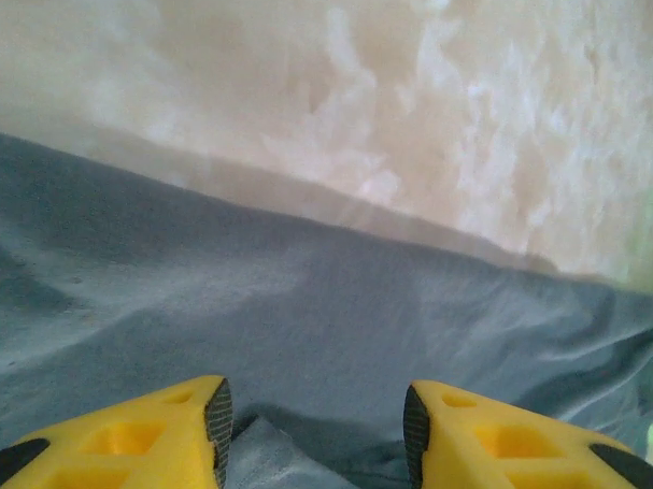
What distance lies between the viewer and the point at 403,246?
185 millimetres

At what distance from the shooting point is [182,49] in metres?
0.129

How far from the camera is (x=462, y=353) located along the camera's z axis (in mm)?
221

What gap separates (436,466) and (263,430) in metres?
0.092

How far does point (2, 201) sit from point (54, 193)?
11mm

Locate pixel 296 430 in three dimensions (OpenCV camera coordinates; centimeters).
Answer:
(-1.2, 7.2, 16.3)

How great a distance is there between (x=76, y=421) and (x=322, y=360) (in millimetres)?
107

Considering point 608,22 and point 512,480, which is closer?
point 512,480

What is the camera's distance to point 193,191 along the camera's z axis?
0.138 m

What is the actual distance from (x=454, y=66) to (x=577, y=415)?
0.273 m

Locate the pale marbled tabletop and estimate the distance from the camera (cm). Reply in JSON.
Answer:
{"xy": [429, 102], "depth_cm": 19.4}

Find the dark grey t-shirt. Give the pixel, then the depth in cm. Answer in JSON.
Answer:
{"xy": [300, 306], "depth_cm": 15.8}

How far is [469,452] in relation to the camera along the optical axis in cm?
6.2

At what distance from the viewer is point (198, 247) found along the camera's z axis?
12.6 cm

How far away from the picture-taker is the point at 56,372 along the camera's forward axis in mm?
117

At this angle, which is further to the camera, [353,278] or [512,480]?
[353,278]

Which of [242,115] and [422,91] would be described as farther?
[422,91]

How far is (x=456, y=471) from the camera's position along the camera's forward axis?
0.207ft

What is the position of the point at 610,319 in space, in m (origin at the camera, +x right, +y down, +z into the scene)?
(0.206, 0.055, 0.310)
